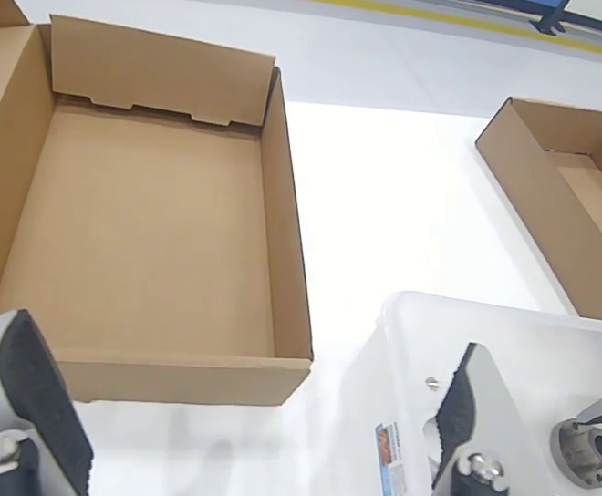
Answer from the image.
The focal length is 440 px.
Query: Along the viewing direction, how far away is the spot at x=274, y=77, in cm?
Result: 44.5 cm
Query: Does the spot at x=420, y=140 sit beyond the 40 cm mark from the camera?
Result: yes
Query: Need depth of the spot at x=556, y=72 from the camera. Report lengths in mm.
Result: 2224 mm
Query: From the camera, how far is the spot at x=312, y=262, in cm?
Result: 40.2 cm
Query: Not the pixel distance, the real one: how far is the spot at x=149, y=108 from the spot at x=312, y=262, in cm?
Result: 23.7 cm
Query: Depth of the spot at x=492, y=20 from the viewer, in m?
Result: 2.379 m
